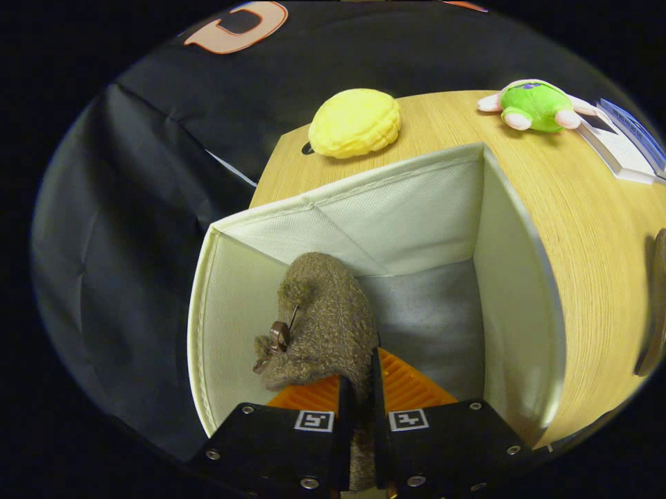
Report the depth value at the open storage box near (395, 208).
Depth: 132 mm.
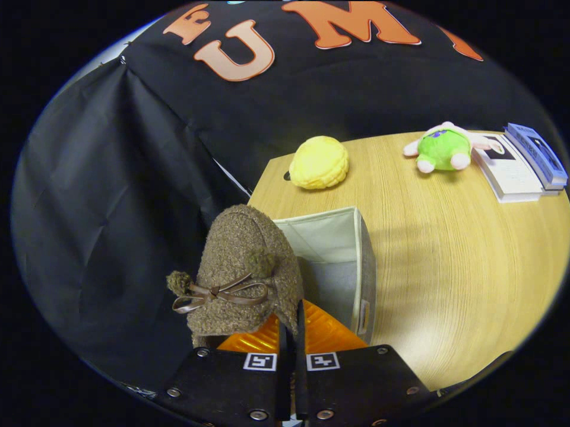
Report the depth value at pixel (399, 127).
Depth: 537 mm.
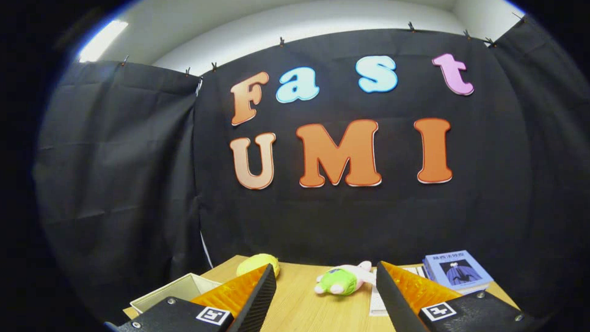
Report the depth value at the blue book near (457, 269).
Depth: 352 mm.
